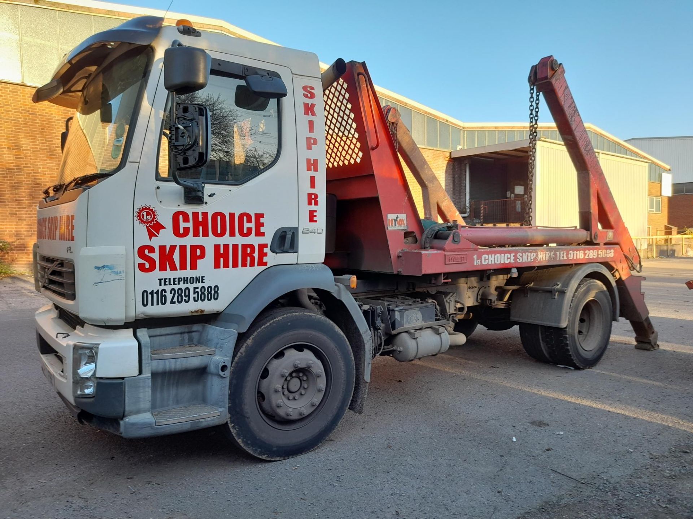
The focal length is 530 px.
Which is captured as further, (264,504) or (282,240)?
(282,240)

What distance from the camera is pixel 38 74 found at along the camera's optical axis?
14688 mm

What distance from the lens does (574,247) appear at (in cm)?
631

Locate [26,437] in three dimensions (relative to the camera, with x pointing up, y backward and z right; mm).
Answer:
(-1334, -3984, -2401)

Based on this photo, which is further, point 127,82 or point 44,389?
point 44,389

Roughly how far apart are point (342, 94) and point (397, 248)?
4.74 feet

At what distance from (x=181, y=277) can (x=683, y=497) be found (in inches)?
131

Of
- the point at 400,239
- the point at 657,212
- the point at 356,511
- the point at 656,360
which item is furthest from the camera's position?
the point at 657,212

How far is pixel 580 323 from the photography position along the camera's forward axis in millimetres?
6484

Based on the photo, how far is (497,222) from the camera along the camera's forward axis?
27.5 m

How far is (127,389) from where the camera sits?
301cm

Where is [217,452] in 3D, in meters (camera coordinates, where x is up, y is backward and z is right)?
(-1.39, -3.82, -0.93)

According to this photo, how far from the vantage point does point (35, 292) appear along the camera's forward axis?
12039mm

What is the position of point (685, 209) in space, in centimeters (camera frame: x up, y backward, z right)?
(417, -4400, 2810)

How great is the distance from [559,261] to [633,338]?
3019mm

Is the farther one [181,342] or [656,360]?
[656,360]

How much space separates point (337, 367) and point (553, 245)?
445cm

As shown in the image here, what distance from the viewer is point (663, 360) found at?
6.65 meters

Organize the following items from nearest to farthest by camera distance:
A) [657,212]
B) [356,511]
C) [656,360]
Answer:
[356,511] < [656,360] < [657,212]

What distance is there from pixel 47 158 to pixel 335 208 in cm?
1321

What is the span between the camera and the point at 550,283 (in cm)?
600

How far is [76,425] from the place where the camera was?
166 inches

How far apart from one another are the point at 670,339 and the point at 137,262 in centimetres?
778
